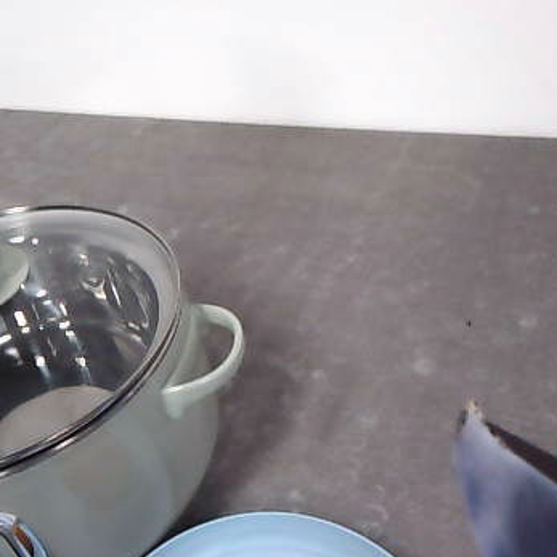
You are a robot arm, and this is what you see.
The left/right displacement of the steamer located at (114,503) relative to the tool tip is 4.8 centimeters left.
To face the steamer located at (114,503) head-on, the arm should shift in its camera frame down.
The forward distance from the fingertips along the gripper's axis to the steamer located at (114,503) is 20.5 centimeters.
